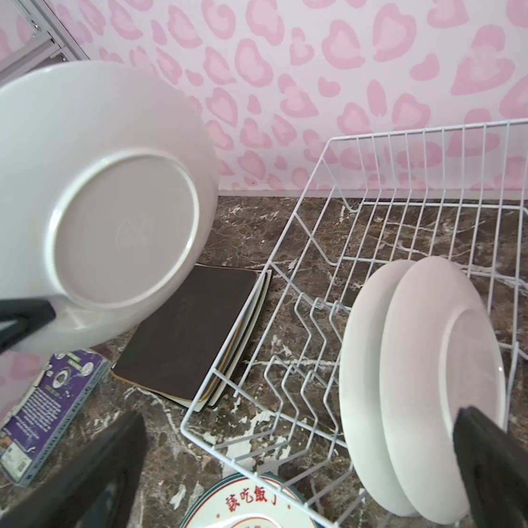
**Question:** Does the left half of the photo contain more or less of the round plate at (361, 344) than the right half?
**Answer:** less

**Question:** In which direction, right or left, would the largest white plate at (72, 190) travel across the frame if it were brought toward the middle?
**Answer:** right

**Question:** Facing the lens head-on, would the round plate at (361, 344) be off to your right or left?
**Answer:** left

